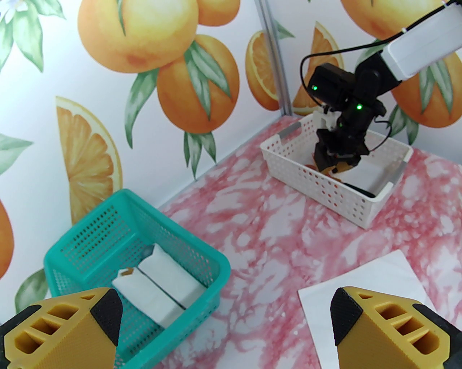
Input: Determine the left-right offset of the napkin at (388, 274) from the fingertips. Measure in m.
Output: Right 0.273 m
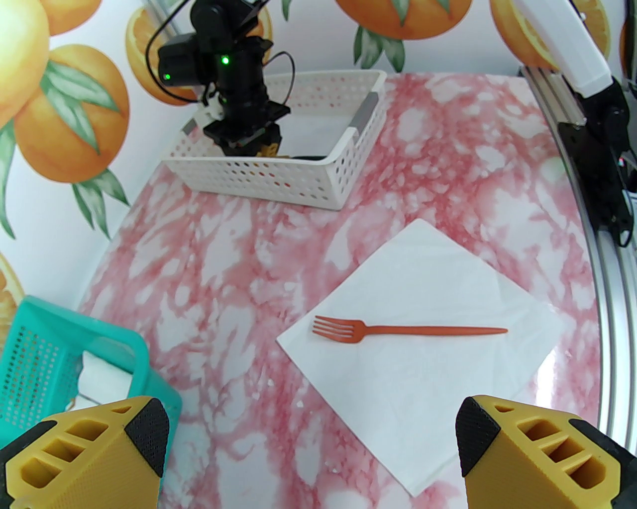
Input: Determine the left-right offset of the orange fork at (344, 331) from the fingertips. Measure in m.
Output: Right 0.044 m
